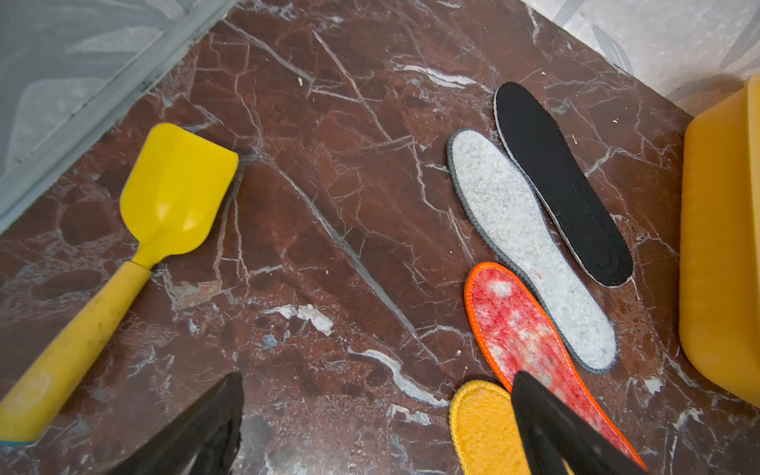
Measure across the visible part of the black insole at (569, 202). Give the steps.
Real size ≈ 23.7 cm
Opposite edges: (501, 85), (618, 285)
Apparent size = √((618 - 501)² + (285 - 85)²) = 232 px
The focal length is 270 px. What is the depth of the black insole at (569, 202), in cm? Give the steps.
Distance = focal length × real size / apparent size = 270 × 23.7 / 232 = 27.6 cm
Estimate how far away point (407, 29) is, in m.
0.312
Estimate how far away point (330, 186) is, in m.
0.246
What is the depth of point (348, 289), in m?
0.227
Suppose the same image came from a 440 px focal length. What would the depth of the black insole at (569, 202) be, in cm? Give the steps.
Distance = focal length × real size / apparent size = 440 × 23.7 / 232 = 44.9 cm
